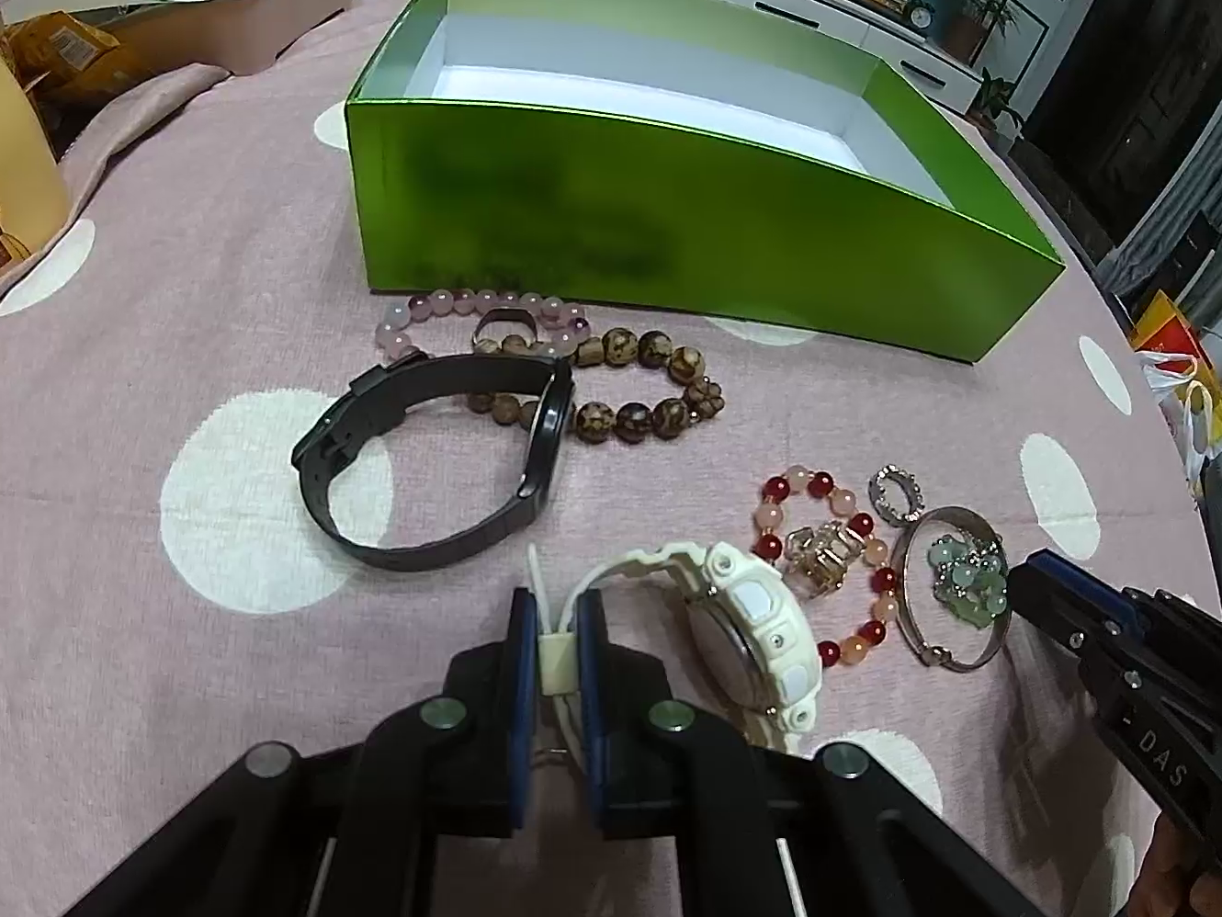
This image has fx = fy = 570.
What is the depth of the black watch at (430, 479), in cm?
14.6
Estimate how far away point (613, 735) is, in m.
0.073
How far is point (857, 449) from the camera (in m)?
0.180
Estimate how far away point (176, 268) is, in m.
0.178
